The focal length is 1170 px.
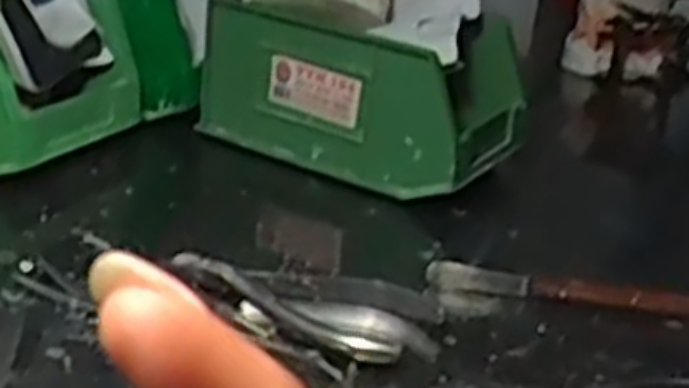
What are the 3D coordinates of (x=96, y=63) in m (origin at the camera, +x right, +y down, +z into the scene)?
(-0.137, -0.072, 0.634)

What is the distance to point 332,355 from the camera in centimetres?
46.7

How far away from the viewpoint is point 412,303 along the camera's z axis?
0.513m

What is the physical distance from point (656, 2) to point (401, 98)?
30.9 cm

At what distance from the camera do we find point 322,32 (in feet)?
2.072

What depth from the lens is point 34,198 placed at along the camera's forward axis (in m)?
0.596

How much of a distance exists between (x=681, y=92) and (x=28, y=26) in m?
0.511

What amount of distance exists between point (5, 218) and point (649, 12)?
491 millimetres

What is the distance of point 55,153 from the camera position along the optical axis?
599 millimetres

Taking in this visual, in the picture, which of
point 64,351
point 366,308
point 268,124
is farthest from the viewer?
point 268,124

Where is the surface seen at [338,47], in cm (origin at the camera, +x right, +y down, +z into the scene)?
(-0.3, -7.9, 62.9)

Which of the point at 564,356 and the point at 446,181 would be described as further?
the point at 446,181

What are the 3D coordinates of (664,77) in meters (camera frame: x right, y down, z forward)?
(0.230, -0.084, 0.859)

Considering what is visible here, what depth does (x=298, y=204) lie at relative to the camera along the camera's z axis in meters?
0.655

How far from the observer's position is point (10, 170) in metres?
0.586

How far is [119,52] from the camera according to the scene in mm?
642

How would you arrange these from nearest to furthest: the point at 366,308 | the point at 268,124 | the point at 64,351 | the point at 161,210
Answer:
the point at 64,351
the point at 366,308
the point at 161,210
the point at 268,124

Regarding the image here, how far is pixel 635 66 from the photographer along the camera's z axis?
87.4cm

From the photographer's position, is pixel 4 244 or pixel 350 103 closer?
pixel 4 244

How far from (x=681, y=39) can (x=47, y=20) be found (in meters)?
0.468

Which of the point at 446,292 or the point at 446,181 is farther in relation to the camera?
the point at 446,181

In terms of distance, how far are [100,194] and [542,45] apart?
0.412 m

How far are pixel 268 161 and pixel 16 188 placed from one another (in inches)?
5.67
